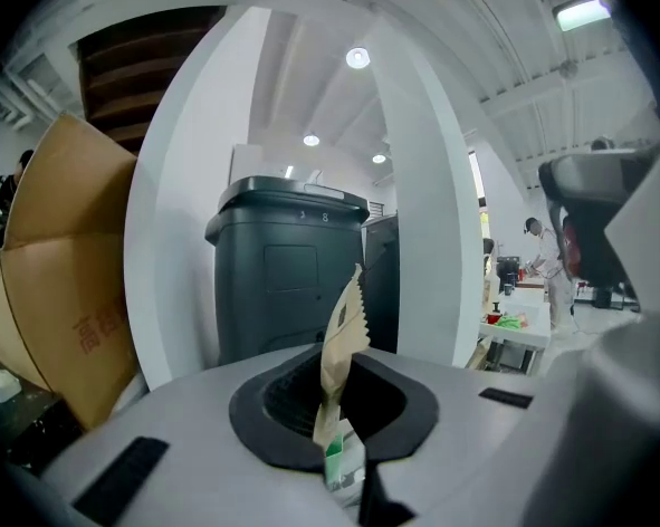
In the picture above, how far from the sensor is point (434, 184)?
1.512 feet

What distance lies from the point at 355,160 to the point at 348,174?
30.43 inches

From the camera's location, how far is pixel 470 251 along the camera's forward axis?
0.43m

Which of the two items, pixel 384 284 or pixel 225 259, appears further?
pixel 384 284

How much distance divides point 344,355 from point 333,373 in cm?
1.2

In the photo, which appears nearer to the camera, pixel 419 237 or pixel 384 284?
pixel 419 237

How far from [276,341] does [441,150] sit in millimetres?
766

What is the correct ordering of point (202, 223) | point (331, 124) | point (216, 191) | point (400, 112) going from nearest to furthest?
point (400, 112), point (202, 223), point (216, 191), point (331, 124)

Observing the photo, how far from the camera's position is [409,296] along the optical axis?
1.948 feet

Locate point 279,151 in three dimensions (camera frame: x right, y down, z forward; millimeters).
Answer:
(-1701, -3820, 4950)

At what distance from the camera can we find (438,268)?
479mm

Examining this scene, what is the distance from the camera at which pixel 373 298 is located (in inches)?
37.93

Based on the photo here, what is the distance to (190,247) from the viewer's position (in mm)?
520

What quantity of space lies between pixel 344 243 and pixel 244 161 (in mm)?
1362

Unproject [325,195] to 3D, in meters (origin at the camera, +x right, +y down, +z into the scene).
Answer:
(-0.012, -0.190, 0.453)

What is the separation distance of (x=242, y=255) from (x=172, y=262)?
9.16 inches

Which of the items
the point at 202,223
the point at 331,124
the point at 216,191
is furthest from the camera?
the point at 331,124

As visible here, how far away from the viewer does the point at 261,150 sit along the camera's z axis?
4.411ft

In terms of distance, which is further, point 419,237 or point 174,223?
point 419,237

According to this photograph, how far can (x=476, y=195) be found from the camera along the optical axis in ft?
1.52

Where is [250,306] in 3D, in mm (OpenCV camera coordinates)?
(-208, 114, 411)

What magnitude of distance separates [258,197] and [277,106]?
523.7 cm

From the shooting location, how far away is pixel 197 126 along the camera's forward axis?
411 mm
